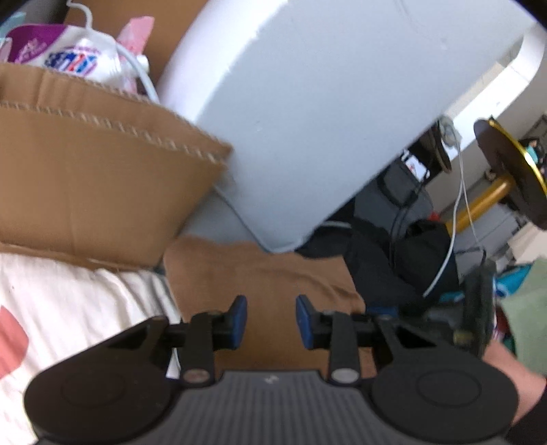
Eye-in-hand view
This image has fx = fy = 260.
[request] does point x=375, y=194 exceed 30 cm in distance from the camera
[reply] Yep
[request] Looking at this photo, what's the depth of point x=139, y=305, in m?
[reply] It's roughly 0.236 m from the lens.
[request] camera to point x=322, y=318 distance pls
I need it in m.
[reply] I'd estimate 0.102 m.
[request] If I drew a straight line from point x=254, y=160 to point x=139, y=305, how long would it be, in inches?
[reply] It's about 7.7 in.
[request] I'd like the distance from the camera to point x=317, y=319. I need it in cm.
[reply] The depth is 10.3 cm.
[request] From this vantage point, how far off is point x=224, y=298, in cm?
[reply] 18.9 cm from the camera.
